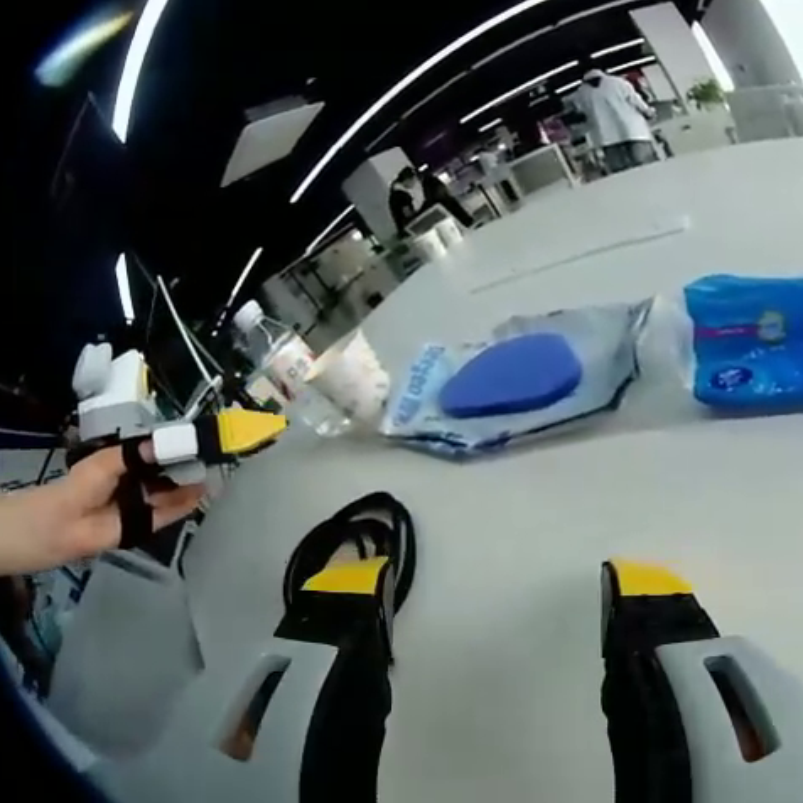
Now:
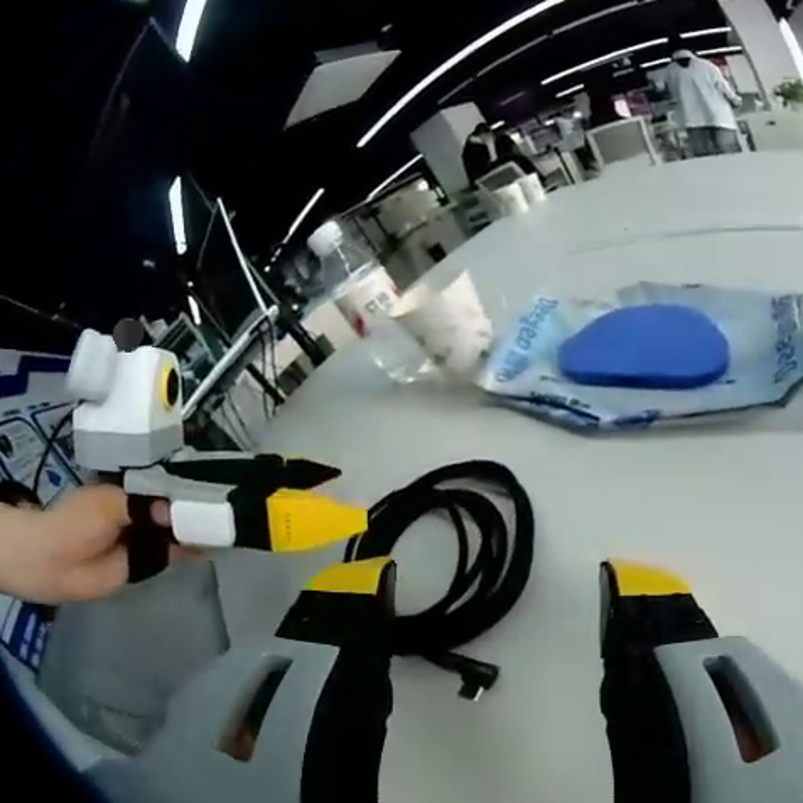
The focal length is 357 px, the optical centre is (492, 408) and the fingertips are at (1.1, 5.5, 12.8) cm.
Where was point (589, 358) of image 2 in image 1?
[464, 394]
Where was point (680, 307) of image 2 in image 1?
[542, 335]
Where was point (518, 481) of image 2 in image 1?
[405, 509]
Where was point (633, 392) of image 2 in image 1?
[500, 417]
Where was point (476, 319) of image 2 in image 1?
[373, 374]
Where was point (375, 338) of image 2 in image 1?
[299, 400]
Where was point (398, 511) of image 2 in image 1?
[321, 545]
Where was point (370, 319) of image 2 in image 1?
[292, 384]
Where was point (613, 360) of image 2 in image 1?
[483, 392]
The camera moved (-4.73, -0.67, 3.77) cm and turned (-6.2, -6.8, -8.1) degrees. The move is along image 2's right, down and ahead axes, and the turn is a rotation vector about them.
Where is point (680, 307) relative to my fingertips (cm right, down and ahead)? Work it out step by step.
In image 1: (542, 335)
Lens distortion: too large to triangulate
Depth ≈ 20.4 cm
Right of the camera ≈ 12.3 cm
Down from the camera ≈ -6.6 cm
From the fingertips = (right, down, depth) - fingertips = (12.3, -6.6, 20.4) - (1.1, 5.5, 12.8) = (11.2, -12.1, 7.6) cm
Between the fingers? no
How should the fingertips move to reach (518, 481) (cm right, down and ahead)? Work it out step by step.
In image 1: (405, 509)
Lens distortion: too large to triangulate
Depth ≈ 17.4 cm
Right of the camera = (x - centre x) * depth / focal length = (518 - 492) * 17.4 / 357 = 1.3 cm
Down from the camera = (y - centre y) * depth / focal length = (481 - 408) * 17.4 / 357 = 3.6 cm
From the fingertips = (right, down, depth) - fingertips = (1.3, 3.6, 17.4) - (1.1, 5.5, 12.8) = (0.2, -1.9, 4.6) cm
Between the fingers? no
